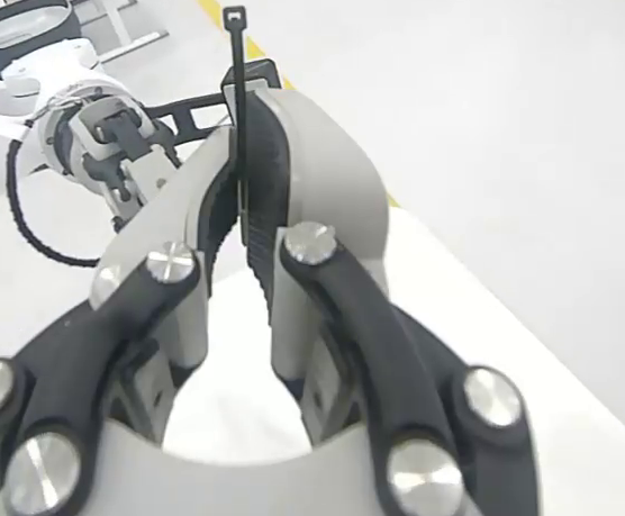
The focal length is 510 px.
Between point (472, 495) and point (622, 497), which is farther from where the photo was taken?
point (622, 497)

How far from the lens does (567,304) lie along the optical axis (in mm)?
1299

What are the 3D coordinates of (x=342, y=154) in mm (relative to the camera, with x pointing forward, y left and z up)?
(103, -6, 22)

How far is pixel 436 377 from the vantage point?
3.18 inches

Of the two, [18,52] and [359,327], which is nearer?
[359,327]

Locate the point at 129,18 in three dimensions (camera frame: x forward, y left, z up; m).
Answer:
(2.679, 1.107, 1.449)

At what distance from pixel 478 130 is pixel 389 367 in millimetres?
1730

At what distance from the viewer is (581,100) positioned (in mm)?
1659

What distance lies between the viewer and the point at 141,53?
7.794ft

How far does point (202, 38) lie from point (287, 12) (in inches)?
18.15

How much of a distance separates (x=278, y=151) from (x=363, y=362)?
0.156 feet

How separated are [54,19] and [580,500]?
276.3cm

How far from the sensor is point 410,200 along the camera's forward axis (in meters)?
1.544

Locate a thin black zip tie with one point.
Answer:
[239,99]

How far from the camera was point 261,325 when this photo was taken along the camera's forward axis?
59.0 cm

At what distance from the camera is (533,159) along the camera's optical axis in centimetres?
156.0

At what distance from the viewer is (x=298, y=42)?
2186 mm

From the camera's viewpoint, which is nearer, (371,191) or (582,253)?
(371,191)
